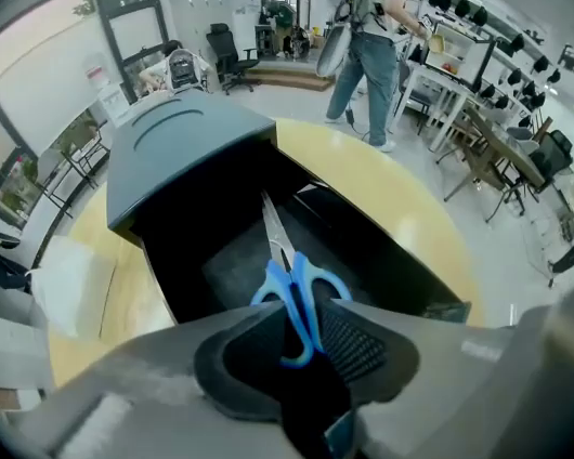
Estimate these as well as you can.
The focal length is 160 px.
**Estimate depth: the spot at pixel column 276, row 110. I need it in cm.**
162.8

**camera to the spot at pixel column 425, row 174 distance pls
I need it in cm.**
114.8

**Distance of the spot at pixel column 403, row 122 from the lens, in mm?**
1541

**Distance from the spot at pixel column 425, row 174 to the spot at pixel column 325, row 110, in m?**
1.310

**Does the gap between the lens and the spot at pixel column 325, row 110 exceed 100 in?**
no

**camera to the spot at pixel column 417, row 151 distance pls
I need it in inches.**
50.9

